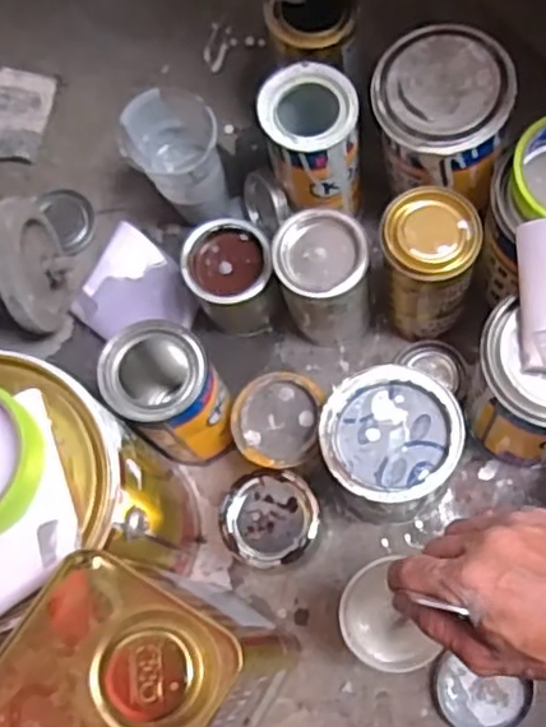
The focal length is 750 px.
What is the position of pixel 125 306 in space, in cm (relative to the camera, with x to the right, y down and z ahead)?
(-12.5, -4.5, 70.3)

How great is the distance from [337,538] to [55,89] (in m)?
0.517

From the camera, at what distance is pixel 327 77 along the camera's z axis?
1.997ft

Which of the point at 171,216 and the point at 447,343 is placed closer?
the point at 447,343

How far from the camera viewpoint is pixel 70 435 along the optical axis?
45.5 cm

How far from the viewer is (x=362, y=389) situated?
1.776 feet

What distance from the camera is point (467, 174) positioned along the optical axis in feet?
1.967

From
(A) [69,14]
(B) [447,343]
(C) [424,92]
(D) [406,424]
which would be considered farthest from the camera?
(A) [69,14]

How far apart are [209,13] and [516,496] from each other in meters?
0.566

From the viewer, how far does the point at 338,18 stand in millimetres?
633

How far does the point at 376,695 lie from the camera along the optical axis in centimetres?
56.4

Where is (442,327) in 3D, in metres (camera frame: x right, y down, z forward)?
(0.148, -0.029, 0.639)

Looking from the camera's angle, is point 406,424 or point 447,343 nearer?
point 406,424

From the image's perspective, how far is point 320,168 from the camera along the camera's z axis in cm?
60.8

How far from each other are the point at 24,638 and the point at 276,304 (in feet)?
1.246

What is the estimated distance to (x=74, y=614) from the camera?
374 mm

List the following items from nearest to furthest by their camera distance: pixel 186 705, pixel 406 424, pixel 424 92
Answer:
1. pixel 186 705
2. pixel 406 424
3. pixel 424 92

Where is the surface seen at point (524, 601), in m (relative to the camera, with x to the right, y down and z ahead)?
(0.122, 0.116, 0.337)

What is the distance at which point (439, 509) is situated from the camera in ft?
1.982

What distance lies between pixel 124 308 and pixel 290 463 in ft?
0.747

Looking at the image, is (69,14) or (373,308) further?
(69,14)

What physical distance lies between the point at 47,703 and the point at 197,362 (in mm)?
254

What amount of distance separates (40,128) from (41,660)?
0.564 meters
